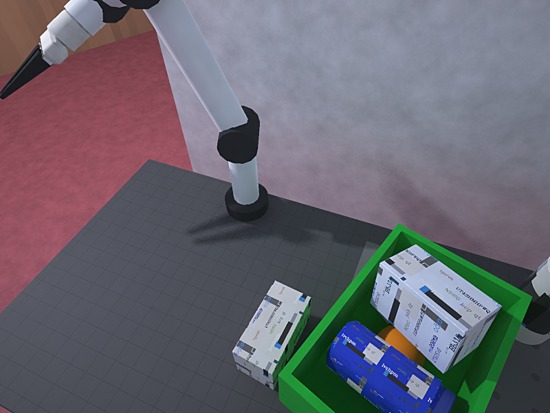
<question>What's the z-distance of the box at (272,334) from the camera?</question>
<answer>19.7 inches</answer>
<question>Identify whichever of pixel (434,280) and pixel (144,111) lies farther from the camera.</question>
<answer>Pixel (144,111)</answer>
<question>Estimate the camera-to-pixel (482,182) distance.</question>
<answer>29.1 inches</answer>
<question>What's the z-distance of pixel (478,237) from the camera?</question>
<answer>33.4 inches</answer>
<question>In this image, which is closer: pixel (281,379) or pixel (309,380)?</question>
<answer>Pixel (281,379)</answer>
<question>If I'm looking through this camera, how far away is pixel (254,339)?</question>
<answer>19.5 inches</answer>
